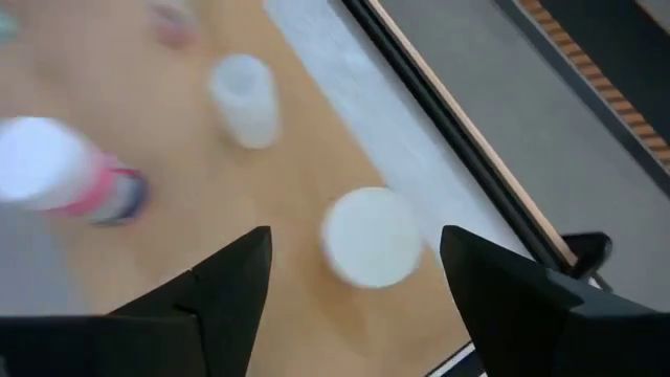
> Give your best guess for how wide the white-capped translucent bottle at <243, 89> is.
Options: 3.1 centimetres | 4.6 centimetres
3.1 centimetres
> From where this photo was taken, how far away is the white-capped translucent bottle at <243, 89>?
Options: 24.5 centimetres | 17.2 centimetres
17.2 centimetres
